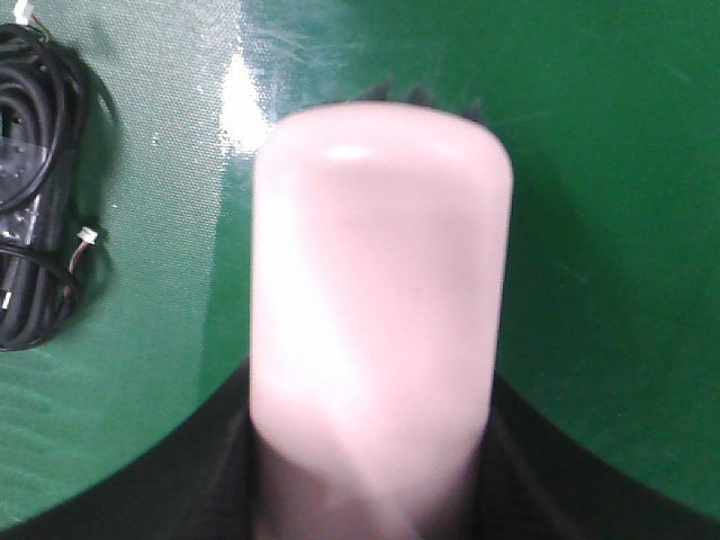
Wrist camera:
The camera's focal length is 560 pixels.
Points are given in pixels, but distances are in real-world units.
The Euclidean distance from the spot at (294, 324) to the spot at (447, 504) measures 4 centimetres.
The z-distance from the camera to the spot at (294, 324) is 9 centimetres.
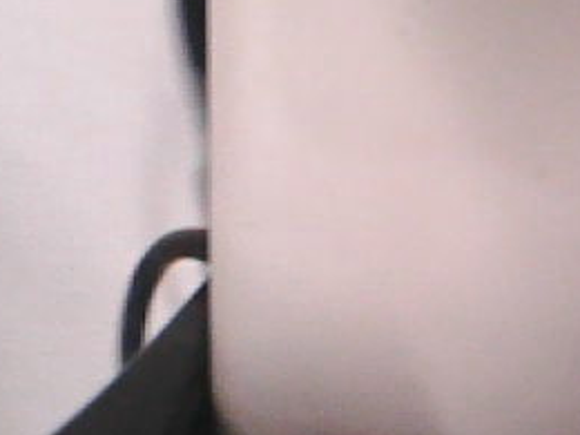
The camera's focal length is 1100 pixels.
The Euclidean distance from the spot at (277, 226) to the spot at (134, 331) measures 14 centimetres.
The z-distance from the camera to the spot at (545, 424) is 9 centimetres.
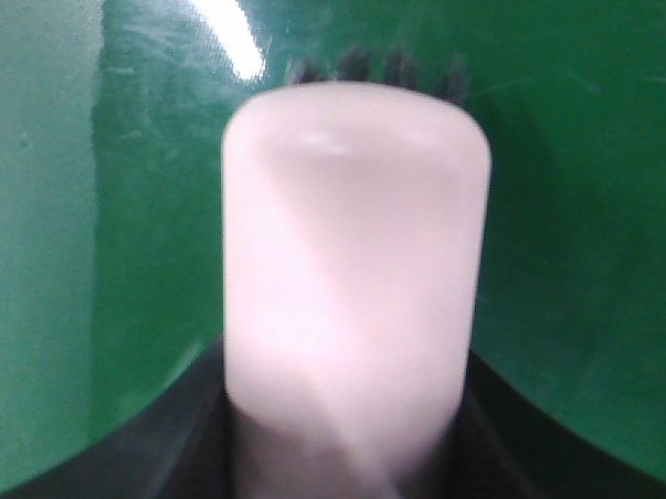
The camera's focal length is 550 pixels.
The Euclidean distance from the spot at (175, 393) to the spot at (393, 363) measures 4 centimetres.
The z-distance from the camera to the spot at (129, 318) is 20 centimetres.
